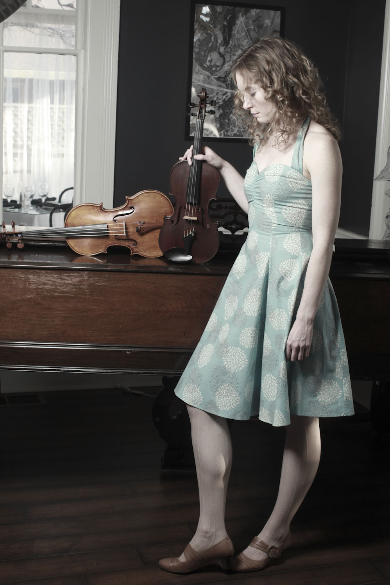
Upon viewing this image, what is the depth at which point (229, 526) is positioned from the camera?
226 centimetres

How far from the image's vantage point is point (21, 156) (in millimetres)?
3999

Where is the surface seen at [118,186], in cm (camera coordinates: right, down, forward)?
(-50, -69, 404)

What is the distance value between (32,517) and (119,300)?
885 mm

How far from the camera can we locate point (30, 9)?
12.7 ft

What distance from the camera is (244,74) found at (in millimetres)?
1795

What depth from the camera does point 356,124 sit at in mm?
3975

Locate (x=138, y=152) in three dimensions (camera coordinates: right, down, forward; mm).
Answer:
(-362, -907, 4042)

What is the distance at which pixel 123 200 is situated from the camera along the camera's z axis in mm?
4054

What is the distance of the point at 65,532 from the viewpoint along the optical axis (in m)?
2.18

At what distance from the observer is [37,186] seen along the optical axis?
407 centimetres

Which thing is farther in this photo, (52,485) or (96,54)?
(96,54)

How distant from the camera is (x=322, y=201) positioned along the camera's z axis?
66.1 inches

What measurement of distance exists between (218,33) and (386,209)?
160 centimetres

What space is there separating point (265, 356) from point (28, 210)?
8.91 ft

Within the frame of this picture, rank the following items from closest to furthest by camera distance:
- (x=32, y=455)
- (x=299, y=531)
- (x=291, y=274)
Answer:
1. (x=291, y=274)
2. (x=299, y=531)
3. (x=32, y=455)

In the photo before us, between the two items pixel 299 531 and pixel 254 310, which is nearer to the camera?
pixel 254 310

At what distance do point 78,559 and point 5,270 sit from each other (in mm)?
955

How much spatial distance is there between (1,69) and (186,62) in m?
1.16

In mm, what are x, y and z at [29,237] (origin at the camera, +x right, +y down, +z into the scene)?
(-591, -197, 2240)

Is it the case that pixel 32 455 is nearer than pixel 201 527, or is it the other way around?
pixel 201 527

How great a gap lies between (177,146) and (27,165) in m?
0.97

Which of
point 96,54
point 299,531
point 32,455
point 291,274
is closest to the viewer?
point 291,274
